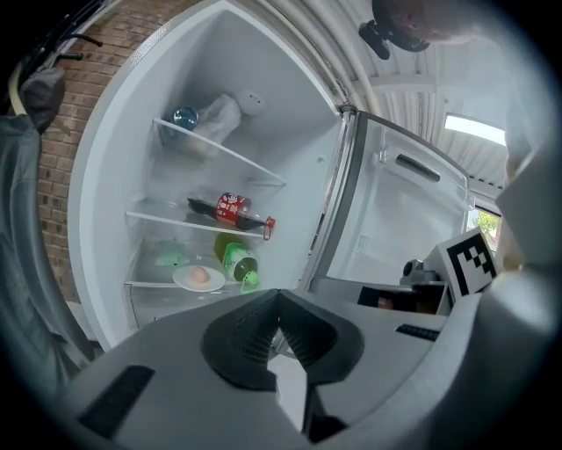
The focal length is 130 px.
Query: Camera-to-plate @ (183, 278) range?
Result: It's roughly 306 mm from the lens.
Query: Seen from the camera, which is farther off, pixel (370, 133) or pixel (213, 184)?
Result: Pixel (213, 184) sits farther back.
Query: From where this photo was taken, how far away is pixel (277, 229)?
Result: 444 mm or so.
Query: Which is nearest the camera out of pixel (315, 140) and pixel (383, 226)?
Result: The closer one is pixel (383, 226).
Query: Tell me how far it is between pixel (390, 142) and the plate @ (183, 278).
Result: Roughly 670 mm.
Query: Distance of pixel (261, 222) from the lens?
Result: Maybe 410 mm.
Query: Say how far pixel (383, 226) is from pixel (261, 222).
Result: Straight line: 339 mm.
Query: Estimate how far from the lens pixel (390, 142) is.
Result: I'd say 258 mm.
